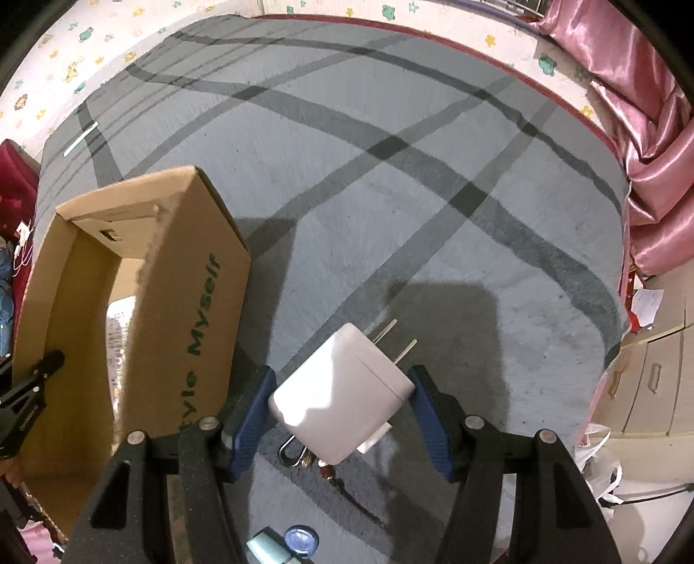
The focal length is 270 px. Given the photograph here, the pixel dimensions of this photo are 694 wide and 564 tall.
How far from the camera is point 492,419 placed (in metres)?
0.174

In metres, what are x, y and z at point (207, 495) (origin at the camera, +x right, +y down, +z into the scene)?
(-0.031, 0.044, 0.043)

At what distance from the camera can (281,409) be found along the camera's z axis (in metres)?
0.097

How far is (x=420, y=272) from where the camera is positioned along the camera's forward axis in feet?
0.743

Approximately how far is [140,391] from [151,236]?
163 mm

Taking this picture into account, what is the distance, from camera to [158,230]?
108 millimetres

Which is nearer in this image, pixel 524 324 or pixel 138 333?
pixel 138 333

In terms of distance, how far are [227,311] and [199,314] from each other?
37 millimetres

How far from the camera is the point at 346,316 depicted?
21.3 centimetres

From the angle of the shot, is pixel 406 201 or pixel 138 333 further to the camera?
pixel 406 201

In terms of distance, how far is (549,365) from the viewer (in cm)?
18.3

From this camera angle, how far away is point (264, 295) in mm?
222

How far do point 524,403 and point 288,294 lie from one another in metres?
0.223

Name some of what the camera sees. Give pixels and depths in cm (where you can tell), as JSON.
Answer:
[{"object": "box", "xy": [182, 295], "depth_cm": 13.0}, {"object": "metal clip", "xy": [295, 454], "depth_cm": 17.7}, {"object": "grey striped bedspread", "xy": [412, 195], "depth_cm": 25.8}, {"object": "blue cap", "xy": [301, 539]}, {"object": "white plug adapter", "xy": [342, 397], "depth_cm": 9.8}]

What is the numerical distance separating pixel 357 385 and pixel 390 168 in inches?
10.12

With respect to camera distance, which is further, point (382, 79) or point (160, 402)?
point (382, 79)

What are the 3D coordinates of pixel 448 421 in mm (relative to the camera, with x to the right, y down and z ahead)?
(34, 38, 74)

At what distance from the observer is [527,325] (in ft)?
0.657
